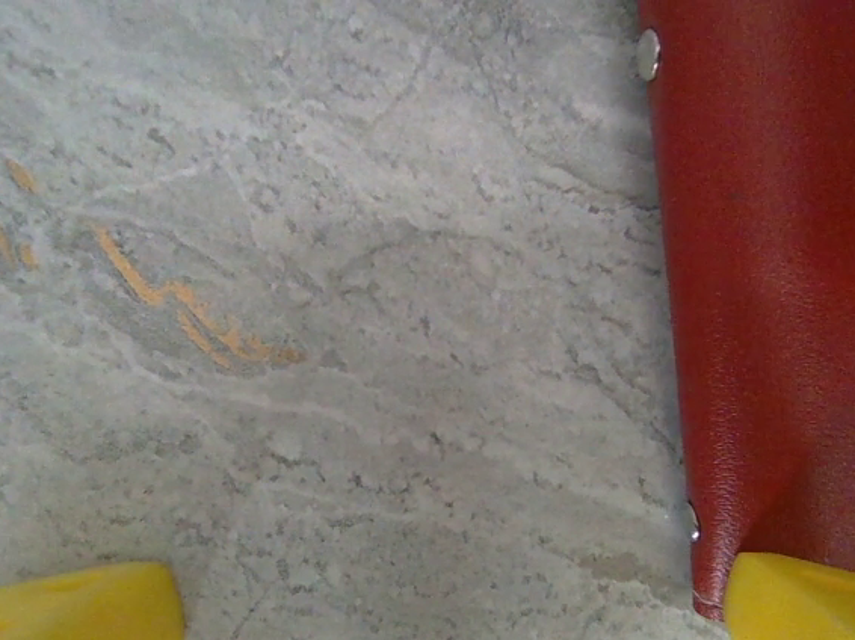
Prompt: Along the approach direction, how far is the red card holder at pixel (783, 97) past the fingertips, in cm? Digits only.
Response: 2.3

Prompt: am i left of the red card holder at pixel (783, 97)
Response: yes

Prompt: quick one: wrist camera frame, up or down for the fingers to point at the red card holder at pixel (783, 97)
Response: up

